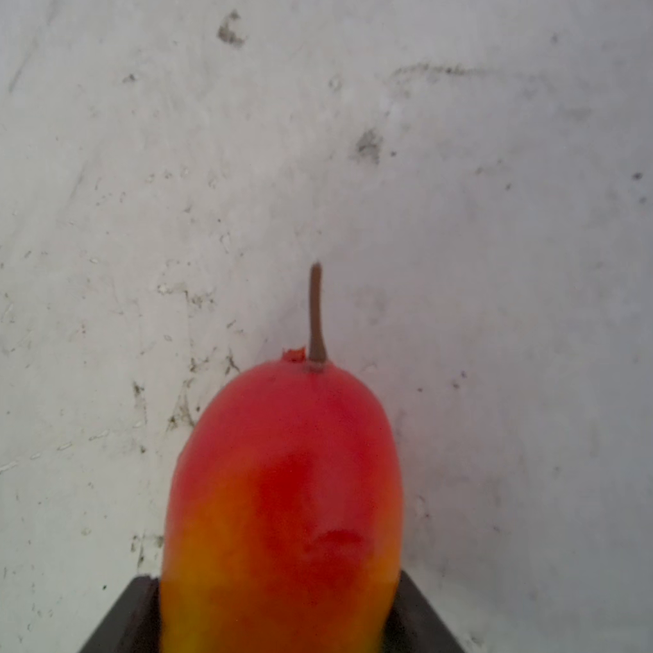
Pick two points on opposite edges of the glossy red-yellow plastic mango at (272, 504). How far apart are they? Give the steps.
True size ≈ 4.4 cm
Edge pixels: (170, 495), (402, 516)
Size in the image = √((402 − 170)² + (516 − 495)²) = 233 px
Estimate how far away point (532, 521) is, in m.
0.095
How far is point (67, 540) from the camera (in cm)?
14.9
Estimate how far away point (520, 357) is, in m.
0.097
